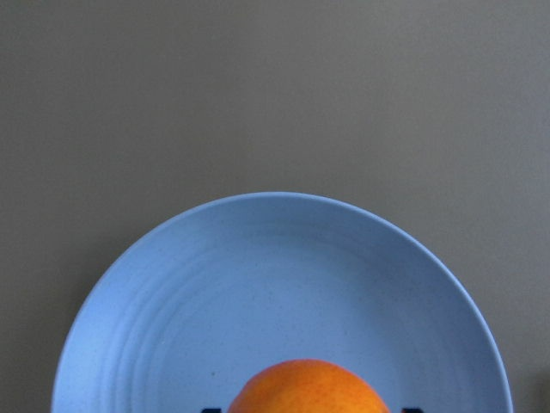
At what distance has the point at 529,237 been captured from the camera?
0.224m

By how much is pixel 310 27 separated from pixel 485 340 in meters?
0.200

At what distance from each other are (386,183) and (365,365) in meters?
0.102

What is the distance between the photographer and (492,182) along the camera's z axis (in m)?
0.229

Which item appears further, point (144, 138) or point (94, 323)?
point (144, 138)

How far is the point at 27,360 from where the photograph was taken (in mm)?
234

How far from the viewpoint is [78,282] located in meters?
0.237

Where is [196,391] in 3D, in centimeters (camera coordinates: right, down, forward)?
(-4.4, 10.4, 22.0)

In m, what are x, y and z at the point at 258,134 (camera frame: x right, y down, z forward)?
(-0.011, -0.043, 0.241)

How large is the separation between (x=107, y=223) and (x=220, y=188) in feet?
0.234

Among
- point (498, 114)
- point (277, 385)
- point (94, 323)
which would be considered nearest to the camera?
point (277, 385)

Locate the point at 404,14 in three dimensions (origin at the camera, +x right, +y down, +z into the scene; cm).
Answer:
(7.9, -11.7, 24.4)

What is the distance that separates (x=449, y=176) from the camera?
231 mm

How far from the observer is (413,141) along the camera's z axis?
23.4 centimetres

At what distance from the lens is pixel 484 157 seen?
231mm

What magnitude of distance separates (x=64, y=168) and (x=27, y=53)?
8.2cm

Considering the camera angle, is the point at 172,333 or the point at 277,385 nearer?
the point at 277,385

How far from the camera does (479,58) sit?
237mm

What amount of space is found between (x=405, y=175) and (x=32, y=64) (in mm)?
245

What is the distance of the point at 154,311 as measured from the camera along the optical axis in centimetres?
21.9

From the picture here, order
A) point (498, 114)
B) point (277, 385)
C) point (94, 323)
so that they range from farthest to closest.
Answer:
1. point (498, 114)
2. point (94, 323)
3. point (277, 385)

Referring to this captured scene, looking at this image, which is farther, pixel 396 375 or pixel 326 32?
pixel 326 32

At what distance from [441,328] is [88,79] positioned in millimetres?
254
